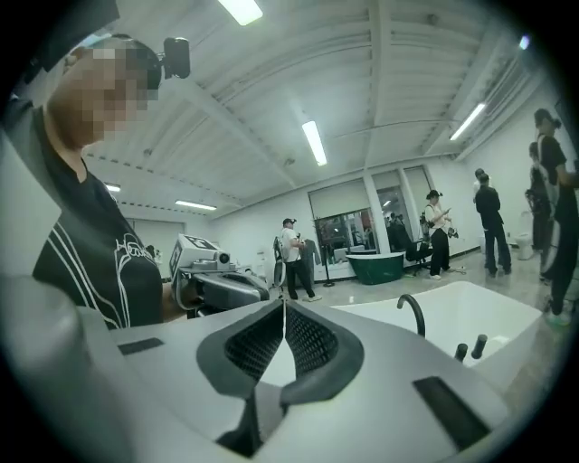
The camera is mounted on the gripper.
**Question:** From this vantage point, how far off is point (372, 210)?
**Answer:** 3.01 m

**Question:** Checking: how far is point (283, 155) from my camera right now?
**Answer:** 2.36 m

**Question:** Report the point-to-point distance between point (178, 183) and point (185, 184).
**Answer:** 0.15 m

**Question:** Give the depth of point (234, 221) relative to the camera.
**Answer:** 4.35 m

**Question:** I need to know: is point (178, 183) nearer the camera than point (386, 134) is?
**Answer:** no

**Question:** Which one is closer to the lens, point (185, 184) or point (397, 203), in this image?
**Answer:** point (185, 184)

